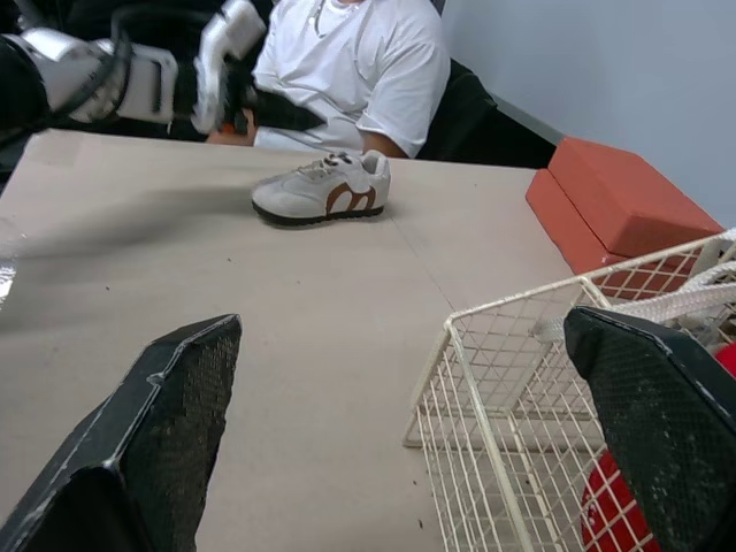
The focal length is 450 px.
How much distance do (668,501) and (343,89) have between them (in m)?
0.88

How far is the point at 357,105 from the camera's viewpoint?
855mm

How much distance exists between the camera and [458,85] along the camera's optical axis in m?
0.87

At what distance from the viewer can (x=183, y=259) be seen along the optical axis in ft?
1.26

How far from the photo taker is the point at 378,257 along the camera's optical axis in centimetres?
44.8

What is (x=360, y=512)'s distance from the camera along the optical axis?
0.24m

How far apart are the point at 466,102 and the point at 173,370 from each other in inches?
34.75

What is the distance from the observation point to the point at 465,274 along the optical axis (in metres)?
0.45

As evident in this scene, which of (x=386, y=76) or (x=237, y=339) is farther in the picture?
(x=386, y=76)

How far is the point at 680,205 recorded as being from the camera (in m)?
0.48

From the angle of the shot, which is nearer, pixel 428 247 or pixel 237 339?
pixel 237 339

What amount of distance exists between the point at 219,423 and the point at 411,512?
0.20 m

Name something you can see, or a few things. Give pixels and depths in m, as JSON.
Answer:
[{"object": "person", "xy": [355, 59], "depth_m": 0.831}]

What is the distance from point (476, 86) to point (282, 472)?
80.6cm

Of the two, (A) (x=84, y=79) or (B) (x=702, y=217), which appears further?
(B) (x=702, y=217)

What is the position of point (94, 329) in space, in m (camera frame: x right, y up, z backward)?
(-0.188, -0.035, -0.308)

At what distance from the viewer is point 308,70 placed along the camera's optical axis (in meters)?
0.86

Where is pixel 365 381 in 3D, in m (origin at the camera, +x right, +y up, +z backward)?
(-0.001, -0.072, -0.315)
